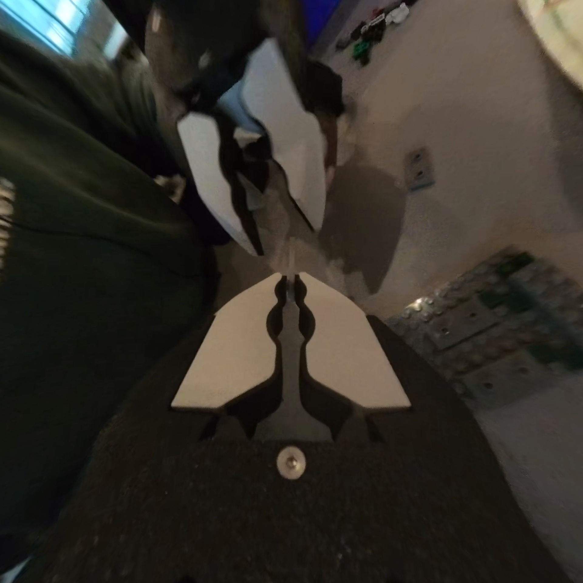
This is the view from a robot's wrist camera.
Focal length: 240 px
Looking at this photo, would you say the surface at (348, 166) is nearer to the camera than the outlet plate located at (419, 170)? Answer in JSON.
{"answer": false}

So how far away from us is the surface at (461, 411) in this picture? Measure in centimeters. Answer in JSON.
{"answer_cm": 6.3}

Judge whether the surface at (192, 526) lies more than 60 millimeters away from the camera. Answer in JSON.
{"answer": false}

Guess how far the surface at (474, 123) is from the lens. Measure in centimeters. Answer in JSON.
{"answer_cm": 17.0}

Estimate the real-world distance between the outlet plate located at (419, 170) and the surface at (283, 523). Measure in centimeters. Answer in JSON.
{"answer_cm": 21.3}

